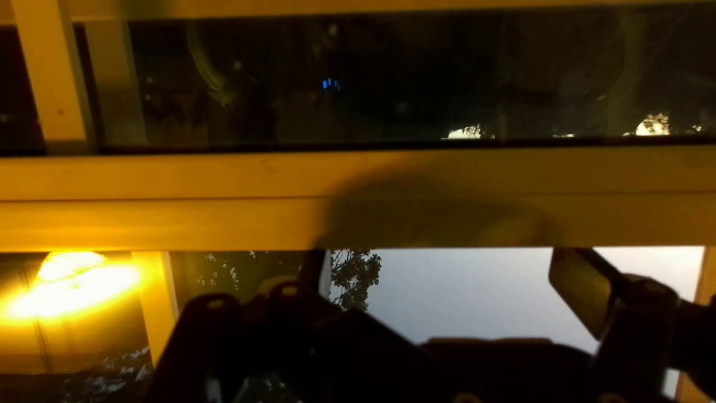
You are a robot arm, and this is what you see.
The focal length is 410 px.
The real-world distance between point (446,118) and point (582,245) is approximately 6.4 cm.
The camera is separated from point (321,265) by 13.5 cm.
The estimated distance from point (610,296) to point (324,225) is 9.1 cm.
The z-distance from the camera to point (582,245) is 13.5 cm.
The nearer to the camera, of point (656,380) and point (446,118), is point (656,380).
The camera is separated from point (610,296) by 12.2 cm.
